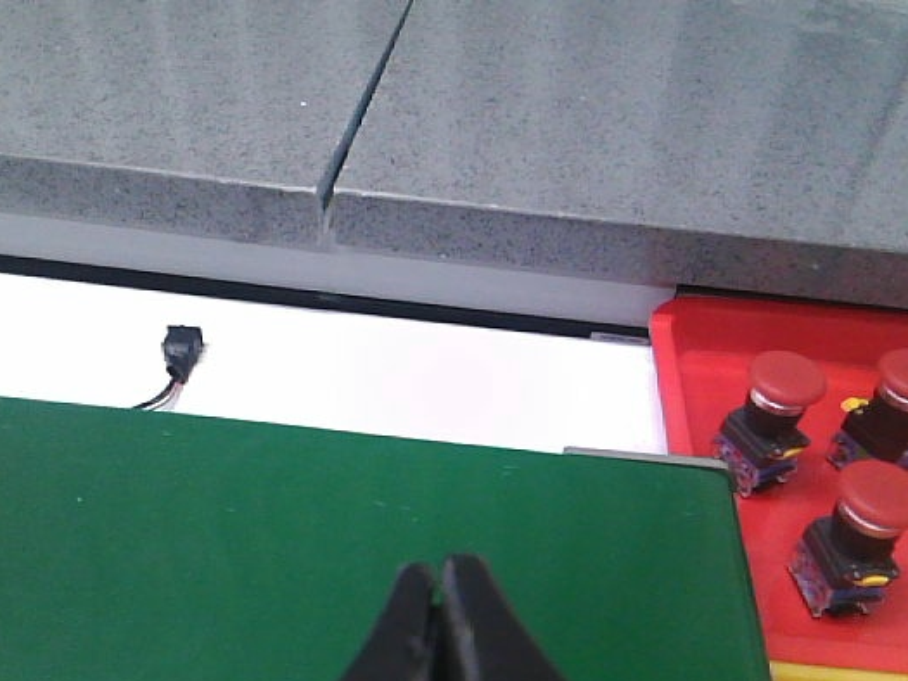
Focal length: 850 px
How wide do my fingers need to spread to hold the red-domed button at (789, 381)? (in centimeters) Roughly is fine.
=> approximately 3 cm
distance from camera to the red-domed button at (789, 381)? (in centimeters) Roughly is fine.
=> approximately 42 cm
